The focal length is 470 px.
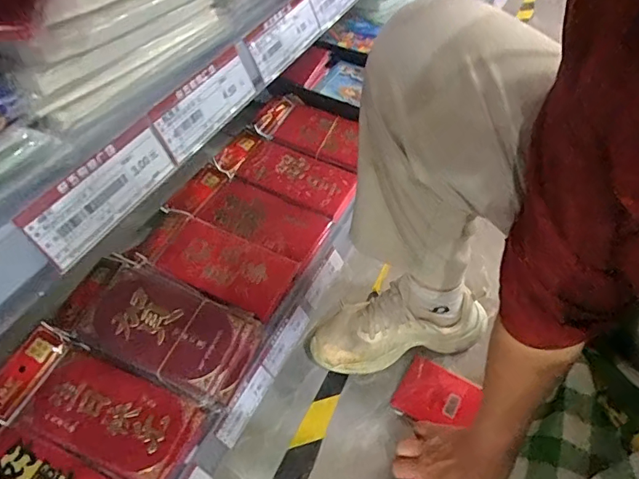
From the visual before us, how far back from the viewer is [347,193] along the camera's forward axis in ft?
2.327

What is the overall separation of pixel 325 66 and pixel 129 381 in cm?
60.5

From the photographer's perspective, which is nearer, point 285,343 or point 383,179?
point 383,179

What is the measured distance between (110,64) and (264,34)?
5.23 inches

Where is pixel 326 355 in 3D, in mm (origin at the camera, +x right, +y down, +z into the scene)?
(10, 164, 669)

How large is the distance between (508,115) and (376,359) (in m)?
0.416

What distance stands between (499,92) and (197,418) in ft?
1.404

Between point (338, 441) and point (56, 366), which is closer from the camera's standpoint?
point (56, 366)

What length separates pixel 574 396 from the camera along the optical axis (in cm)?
49.6

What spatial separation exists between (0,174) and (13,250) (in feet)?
0.120

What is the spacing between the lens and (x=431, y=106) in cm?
38.2

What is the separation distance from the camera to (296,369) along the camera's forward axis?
2.282 ft

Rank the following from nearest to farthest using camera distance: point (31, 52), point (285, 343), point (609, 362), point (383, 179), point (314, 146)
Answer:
point (31, 52)
point (609, 362)
point (383, 179)
point (285, 343)
point (314, 146)

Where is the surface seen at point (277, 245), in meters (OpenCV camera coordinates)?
(-0.056, 0.007, 0.638)

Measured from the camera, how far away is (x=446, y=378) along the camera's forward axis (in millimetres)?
684

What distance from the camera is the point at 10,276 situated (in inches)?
9.19

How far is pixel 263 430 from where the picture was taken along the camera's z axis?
635 mm

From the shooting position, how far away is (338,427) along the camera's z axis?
0.648 m

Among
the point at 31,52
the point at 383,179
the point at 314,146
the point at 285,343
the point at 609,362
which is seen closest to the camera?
the point at 31,52

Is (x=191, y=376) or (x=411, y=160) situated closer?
(x=411, y=160)

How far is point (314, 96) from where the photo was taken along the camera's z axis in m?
0.815

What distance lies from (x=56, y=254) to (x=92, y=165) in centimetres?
5.1

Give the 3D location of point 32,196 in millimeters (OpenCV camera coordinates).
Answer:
(-142, -21, 238)
